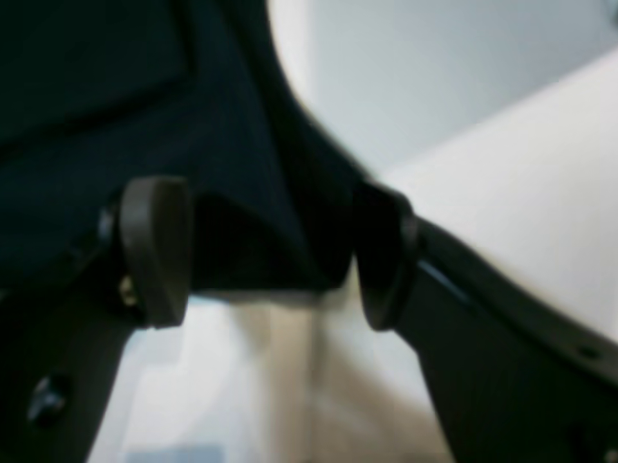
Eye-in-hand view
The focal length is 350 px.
Question: Let me know whether the point at (52, 128) is farther from the camera than 7 inches. True or false?
Answer: false

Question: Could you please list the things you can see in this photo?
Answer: I can see a dark piece of fabric, a pale surface beneath it, and two black gripper fingers.

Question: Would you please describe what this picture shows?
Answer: This blurry close-up shows two black gripper fingers near the edge of a dark, folded cloth lying on a pale surface.

